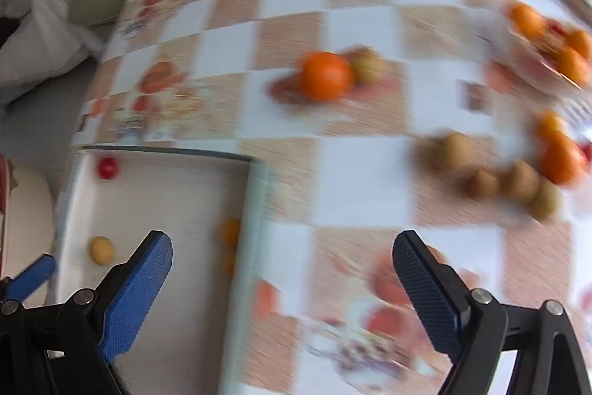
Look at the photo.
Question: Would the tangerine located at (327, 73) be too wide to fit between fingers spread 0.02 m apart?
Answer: Yep.

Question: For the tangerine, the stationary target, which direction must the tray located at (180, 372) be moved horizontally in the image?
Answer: right

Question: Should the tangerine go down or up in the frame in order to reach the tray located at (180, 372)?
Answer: down

